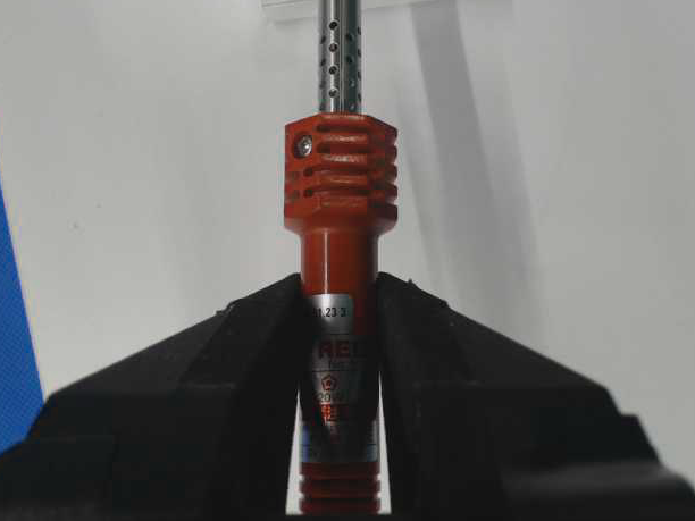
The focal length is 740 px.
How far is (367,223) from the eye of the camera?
152 millimetres

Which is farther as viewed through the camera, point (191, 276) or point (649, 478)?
point (191, 276)

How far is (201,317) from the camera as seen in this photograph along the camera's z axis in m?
0.212

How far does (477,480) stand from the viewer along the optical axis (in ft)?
0.233

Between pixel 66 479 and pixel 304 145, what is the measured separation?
101 mm

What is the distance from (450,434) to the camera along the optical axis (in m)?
0.075

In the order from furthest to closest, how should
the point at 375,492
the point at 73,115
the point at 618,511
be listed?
the point at 73,115 → the point at 375,492 → the point at 618,511

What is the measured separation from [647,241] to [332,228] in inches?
4.26

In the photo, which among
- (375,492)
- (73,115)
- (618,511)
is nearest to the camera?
(618,511)

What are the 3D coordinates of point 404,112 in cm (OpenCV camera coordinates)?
(1.6, -4.2, 21.1)

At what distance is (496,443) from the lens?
7.3cm

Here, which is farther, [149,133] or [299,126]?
[149,133]

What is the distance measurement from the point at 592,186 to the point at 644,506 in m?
0.159

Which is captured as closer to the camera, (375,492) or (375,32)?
(375,492)

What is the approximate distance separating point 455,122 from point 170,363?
140 millimetres

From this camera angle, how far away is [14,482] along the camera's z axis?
0.068 meters

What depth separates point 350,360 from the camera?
147 millimetres

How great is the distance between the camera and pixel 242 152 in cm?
21.1

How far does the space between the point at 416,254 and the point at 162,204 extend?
0.243 ft

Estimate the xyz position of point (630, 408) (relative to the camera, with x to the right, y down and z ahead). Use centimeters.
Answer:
(8.2, 4.3, 21.4)

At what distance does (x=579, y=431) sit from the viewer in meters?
0.074

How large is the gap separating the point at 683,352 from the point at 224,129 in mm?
147

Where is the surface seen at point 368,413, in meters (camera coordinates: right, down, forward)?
(0.004, 0.031, 0.146)
